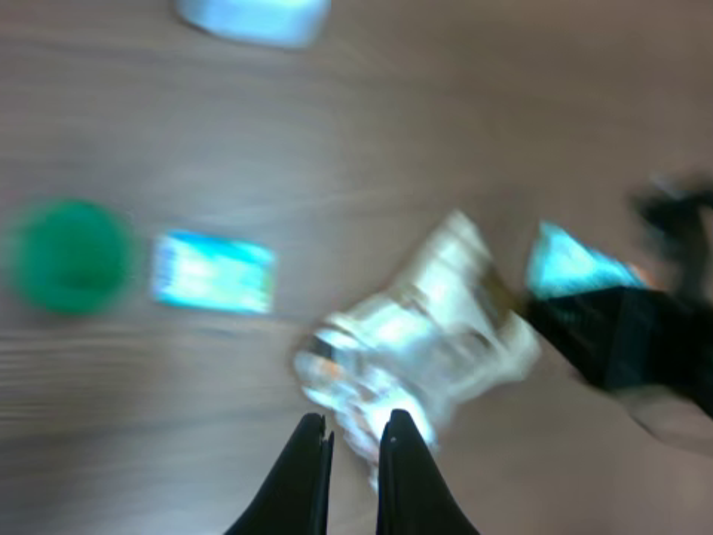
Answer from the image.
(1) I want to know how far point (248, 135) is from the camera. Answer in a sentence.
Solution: The distance from the camera to point (248, 135) is 39.1 centimetres.
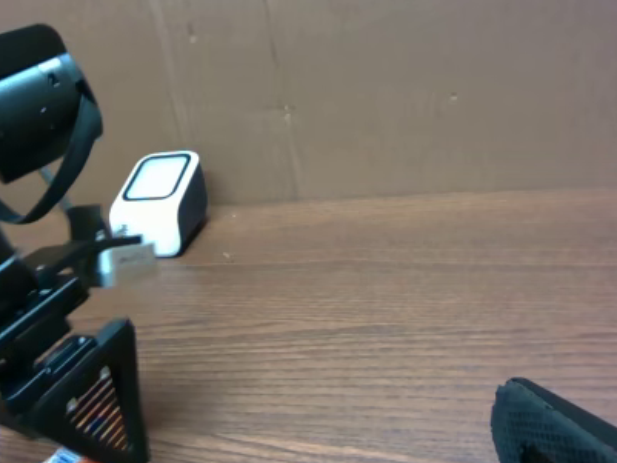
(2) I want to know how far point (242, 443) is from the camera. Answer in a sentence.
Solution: The distance from the camera to point (242, 443) is 31.8 centimetres.
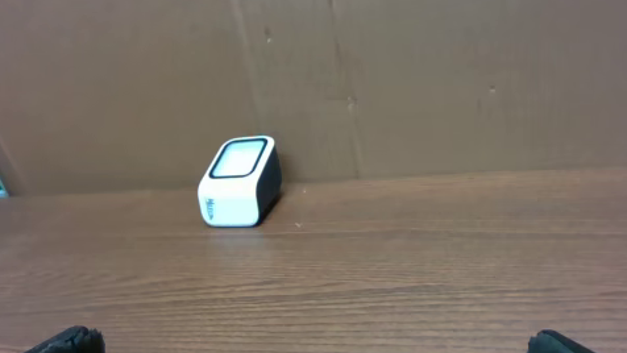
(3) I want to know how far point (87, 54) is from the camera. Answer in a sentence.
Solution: The distance from the camera to point (87, 54) is 73.2 centimetres.
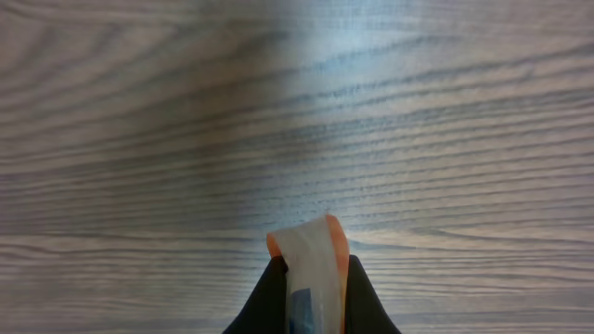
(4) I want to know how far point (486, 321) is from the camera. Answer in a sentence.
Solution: The distance from the camera to point (486, 321) is 23.1 centimetres.
